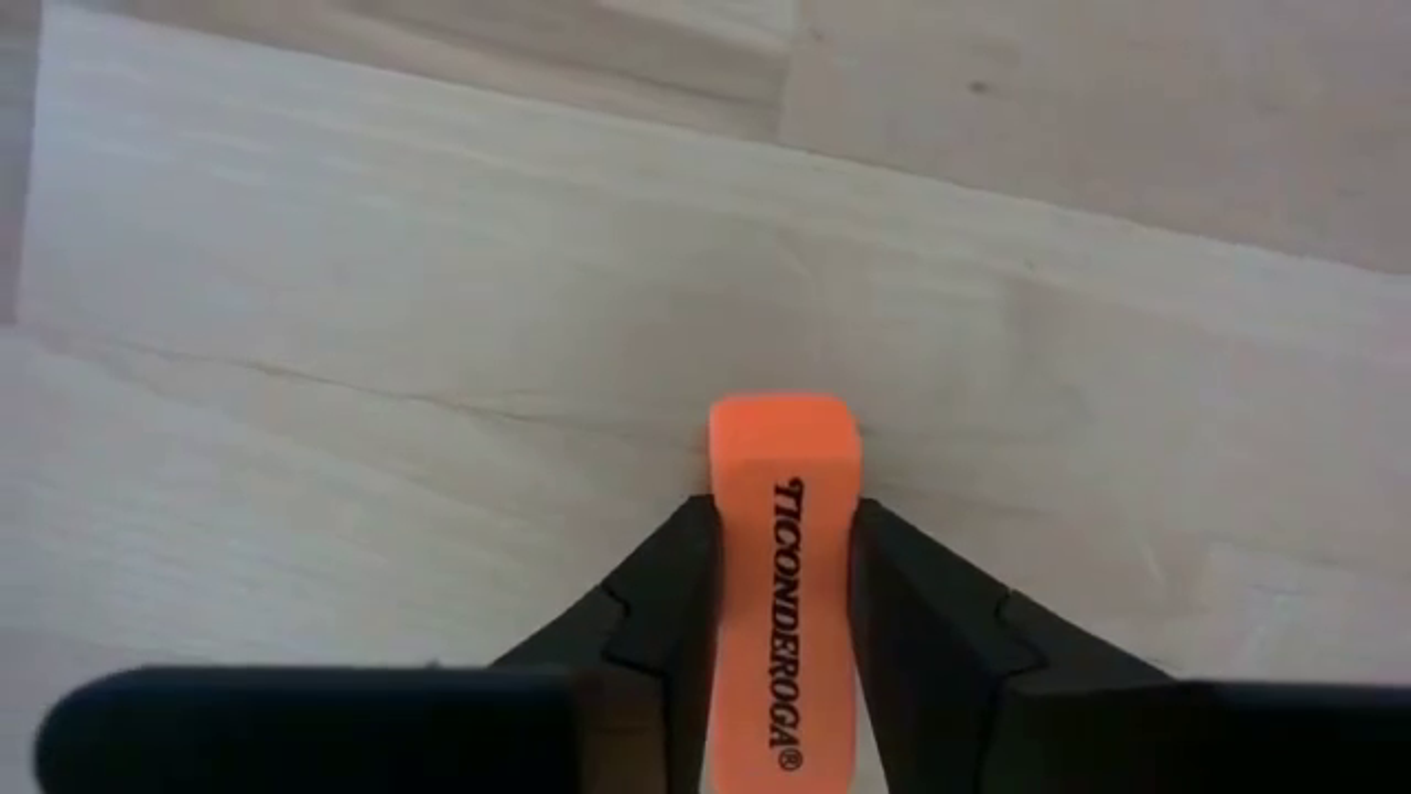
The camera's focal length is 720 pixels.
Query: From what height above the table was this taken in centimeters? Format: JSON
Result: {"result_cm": 10.7}
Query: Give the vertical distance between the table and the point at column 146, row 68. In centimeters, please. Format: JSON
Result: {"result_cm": 0.0}
